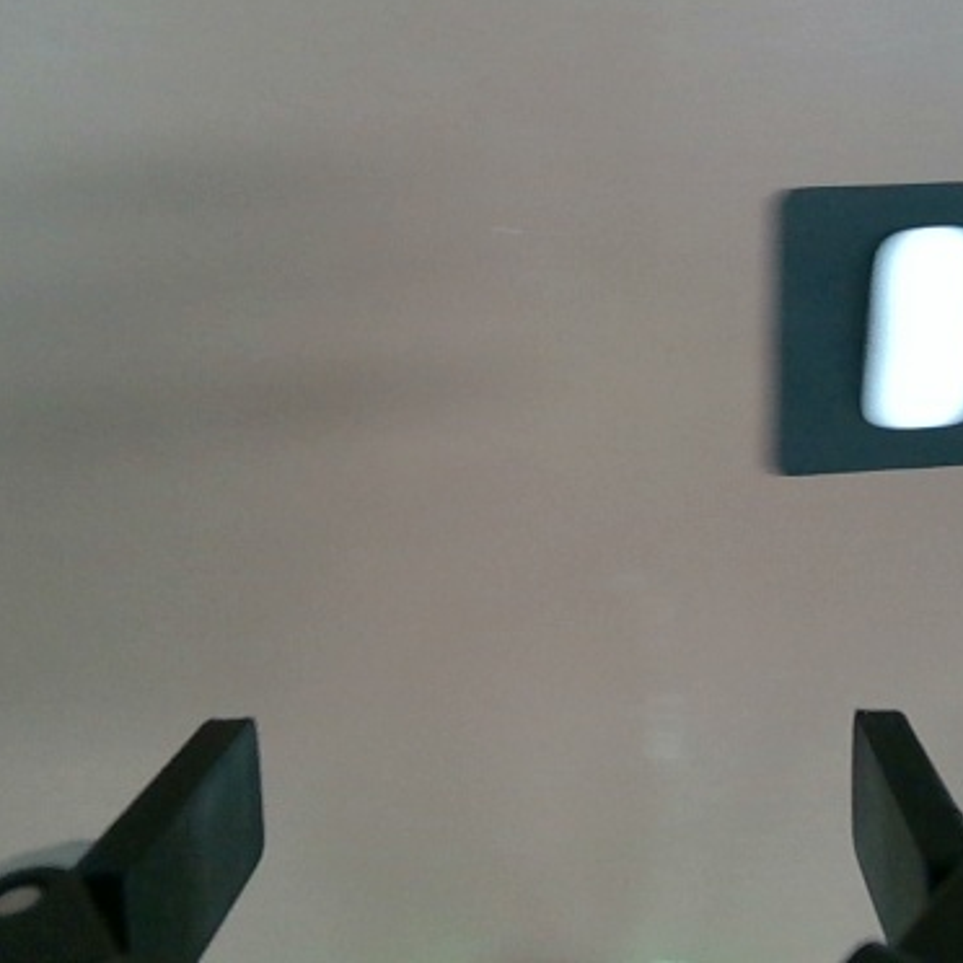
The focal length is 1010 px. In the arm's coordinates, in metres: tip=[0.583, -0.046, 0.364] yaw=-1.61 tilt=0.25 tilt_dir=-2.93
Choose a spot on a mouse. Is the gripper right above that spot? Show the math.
Mouse: pixel (935, 283)
Spot straight below the gripper: (556, 240)
Error right in the image ≈ 0.201 m
Error up in the image ≈ -0.029 m
Image right, in the arm's axes = (cos(yaw), sin(yaw)) = (cos(-1.61), sin(-1.61)) = (-0.039, -0.999)
Image up, in the arm's axes = (-sin(yaw), cos(yaw)) = (0.999, -0.039)
Move = error right × image right + error up × image up = 0.201 × (-0.039, -0.999) + (-0.029) × (0.999, -0.039) = (-0.037, -0.200) m
New position = tip + move = (0.583, -0.046) + (-0.037, -0.200) = (0.546, -0.246) m
Length of the move = √((-0.037)² + (-0.200)²) = 0.203 m
Lined up (within 0.02 m)? 0.203 ≥ 0.02, so no
